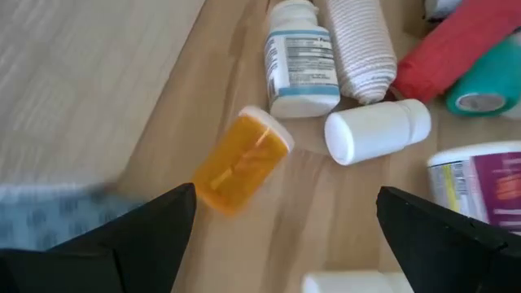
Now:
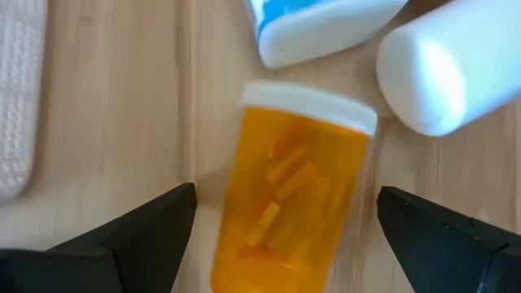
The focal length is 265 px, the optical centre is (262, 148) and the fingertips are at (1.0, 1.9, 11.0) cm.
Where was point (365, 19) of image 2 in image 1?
[319, 105]
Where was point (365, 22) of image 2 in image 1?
[320, 107]
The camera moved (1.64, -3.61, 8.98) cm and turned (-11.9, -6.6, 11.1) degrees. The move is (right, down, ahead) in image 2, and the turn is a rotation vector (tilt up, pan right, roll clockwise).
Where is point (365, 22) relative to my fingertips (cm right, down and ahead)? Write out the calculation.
In image 1: (320, 107)
Lens distortion: small, but the shift is too small to rely on once the turn is undone
Depth ≈ 9.7 cm
Right of the camera = (x - centre x) × depth / focal length = (365 - 262) × 9.7 / 265 = 3.8 cm
Down from the camera = (y - centre y) × depth / focal length = (22 - 148) × 9.7 / 265 = -4.6 cm
Offset = (right, down, depth) - fingertips = (3.8, -4.6, 9.7) - (1.0, 1.9, 11.0) = (2.8, -6.5, -1.3) cm
If I closed now, would that point be between the fingertips? no
